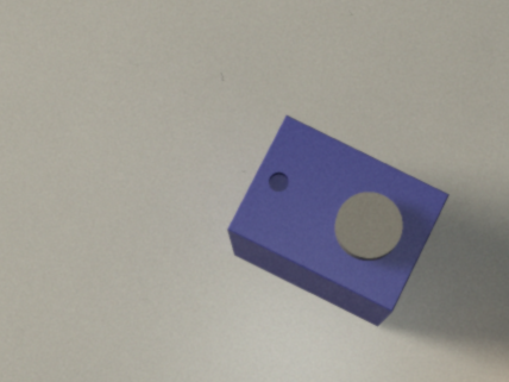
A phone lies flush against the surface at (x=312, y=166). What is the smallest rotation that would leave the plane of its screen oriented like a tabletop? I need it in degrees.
0 degrees.
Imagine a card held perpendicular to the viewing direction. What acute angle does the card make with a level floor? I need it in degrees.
11 degrees.
